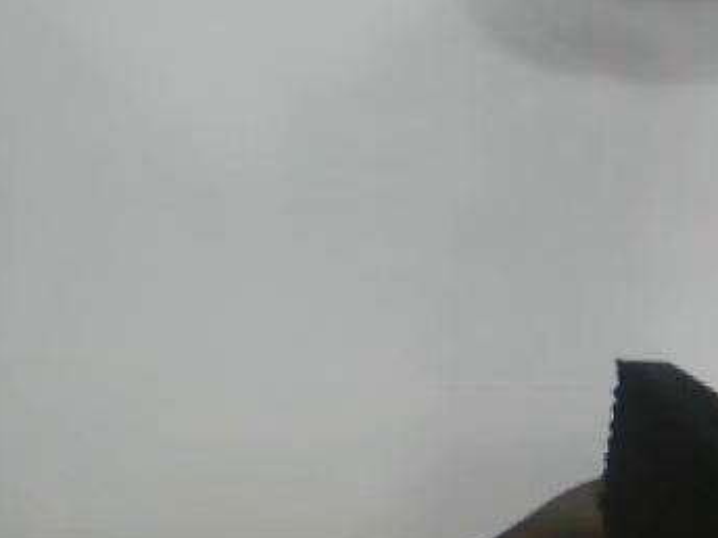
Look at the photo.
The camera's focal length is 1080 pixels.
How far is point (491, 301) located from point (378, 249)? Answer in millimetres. Just about 36 millimetres.
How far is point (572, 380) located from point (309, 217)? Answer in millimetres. Just about 89 millimetres.
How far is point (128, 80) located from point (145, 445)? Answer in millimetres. Just about 109 millimetres.
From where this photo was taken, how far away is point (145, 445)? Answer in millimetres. Around 303 millimetres.
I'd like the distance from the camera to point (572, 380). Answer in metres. About 0.317 metres.
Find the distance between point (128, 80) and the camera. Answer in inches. Depth: 12.7 inches.
